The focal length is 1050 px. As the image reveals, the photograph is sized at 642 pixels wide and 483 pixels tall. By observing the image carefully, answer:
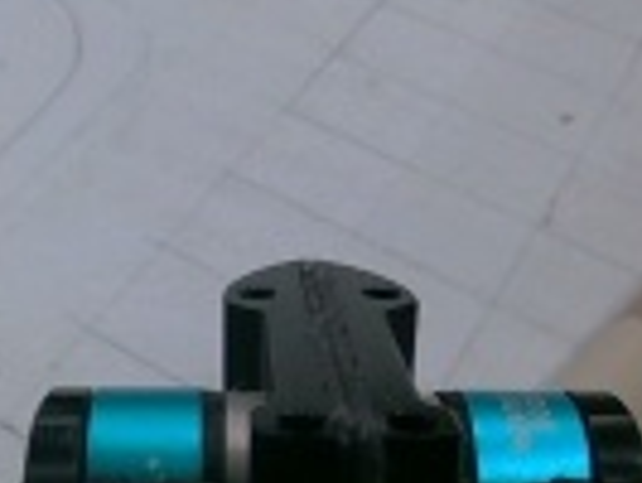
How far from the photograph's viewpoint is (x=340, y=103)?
7.43 inches

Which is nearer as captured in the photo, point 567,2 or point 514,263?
point 514,263

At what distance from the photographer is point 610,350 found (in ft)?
0.506

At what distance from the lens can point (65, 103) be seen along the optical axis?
0.179 metres

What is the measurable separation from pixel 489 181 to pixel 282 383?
4.42 inches

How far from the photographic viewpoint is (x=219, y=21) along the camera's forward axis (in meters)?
0.200

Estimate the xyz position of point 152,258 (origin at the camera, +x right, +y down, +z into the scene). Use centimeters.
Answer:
(-2.6, 0.3, 15.8)

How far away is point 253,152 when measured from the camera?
17.7cm

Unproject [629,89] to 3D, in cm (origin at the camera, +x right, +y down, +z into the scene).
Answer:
(5.7, -2.8, 20.4)

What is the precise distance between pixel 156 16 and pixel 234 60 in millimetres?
19

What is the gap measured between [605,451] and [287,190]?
0.103 meters

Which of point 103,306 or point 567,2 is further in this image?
point 567,2

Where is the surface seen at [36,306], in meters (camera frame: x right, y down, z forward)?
(-0.042, 0.009, 0.148)

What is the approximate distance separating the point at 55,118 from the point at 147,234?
0.101 feet

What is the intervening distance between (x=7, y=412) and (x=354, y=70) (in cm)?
9.4

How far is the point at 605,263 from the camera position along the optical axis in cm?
17.2

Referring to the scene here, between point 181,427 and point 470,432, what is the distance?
0.021 meters

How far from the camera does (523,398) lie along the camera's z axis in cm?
7.9

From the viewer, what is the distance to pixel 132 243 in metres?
0.159

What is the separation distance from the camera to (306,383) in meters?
0.075

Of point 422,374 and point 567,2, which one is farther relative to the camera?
point 567,2
